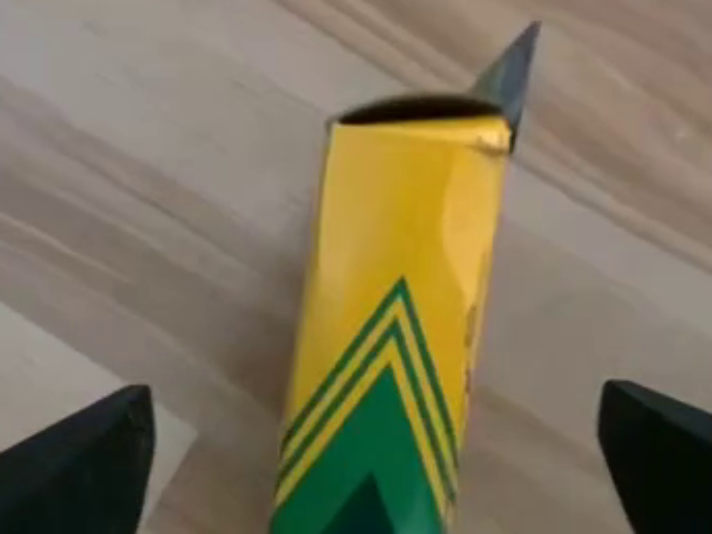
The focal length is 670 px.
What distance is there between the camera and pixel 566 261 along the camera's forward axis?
0.542 feet

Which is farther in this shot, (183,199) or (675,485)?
(183,199)

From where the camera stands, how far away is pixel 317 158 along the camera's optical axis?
0.556ft

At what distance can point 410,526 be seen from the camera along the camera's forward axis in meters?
0.089

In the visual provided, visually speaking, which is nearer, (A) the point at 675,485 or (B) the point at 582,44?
(A) the point at 675,485

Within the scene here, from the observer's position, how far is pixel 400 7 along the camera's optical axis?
16.8 centimetres

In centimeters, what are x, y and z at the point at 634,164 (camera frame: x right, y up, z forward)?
(6.6, 2.4, 16.4)

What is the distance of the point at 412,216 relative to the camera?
0.088 meters

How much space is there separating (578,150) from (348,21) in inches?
2.53

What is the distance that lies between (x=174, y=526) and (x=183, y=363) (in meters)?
0.044

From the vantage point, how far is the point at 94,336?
17.6 centimetres

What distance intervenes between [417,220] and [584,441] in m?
0.103

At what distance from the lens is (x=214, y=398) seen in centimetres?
17.3

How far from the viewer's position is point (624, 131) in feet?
0.537

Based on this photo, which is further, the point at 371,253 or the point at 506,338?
the point at 506,338

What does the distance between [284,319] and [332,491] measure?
8.6cm

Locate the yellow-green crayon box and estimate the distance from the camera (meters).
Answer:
(396, 336), 0.088 meters

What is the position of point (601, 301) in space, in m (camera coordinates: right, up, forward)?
(0.059, -0.008, 0.165)
